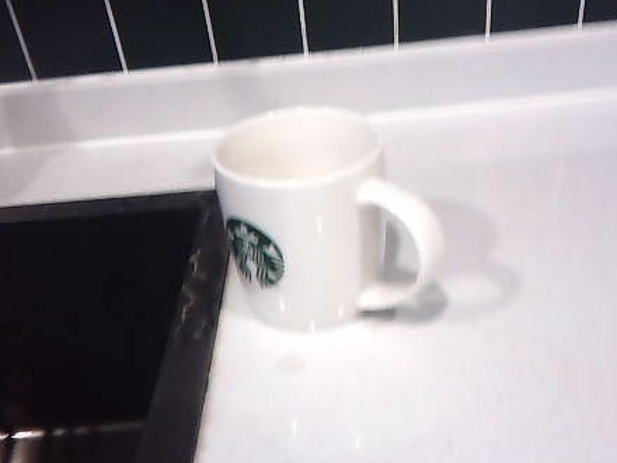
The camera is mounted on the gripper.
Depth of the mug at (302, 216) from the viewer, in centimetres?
29.0
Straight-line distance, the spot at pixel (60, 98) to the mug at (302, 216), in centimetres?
35.1
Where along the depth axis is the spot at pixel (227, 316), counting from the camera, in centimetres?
35.0
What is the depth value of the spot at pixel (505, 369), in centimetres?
29.6
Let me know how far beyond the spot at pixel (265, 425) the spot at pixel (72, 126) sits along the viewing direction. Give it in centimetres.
28.5
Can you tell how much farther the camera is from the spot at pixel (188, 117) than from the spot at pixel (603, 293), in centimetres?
23.0
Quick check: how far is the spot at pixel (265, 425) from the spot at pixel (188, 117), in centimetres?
34.7
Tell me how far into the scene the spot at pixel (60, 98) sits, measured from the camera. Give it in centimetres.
55.5
